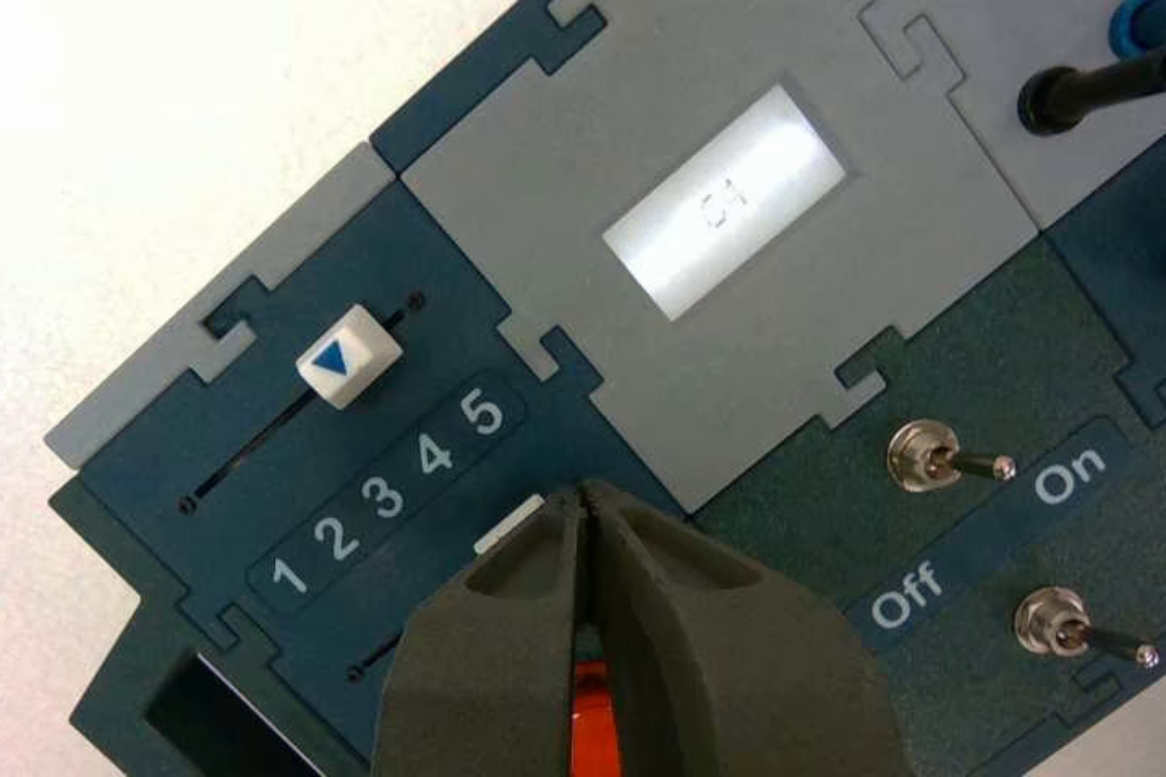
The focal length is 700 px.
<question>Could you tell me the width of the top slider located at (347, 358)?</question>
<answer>19 millimetres</answer>
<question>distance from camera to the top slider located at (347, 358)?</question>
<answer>141 millimetres</answer>
